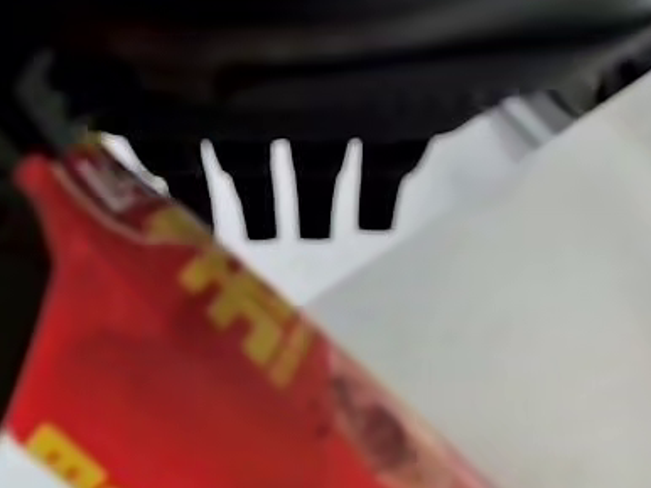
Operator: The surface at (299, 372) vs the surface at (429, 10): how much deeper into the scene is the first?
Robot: That's about 53 millimeters.
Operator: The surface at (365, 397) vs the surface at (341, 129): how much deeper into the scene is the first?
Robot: That's about 38 millimeters.
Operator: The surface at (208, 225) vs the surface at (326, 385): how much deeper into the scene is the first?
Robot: That's about 27 millimeters.
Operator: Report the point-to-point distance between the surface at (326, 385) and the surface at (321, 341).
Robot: I'd say 10 millimeters.
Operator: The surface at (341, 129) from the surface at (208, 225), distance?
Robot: The distance is about 71 millimeters.
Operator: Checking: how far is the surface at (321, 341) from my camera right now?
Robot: 114 millimeters.
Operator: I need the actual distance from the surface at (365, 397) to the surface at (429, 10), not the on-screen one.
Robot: They're about 83 millimeters apart.
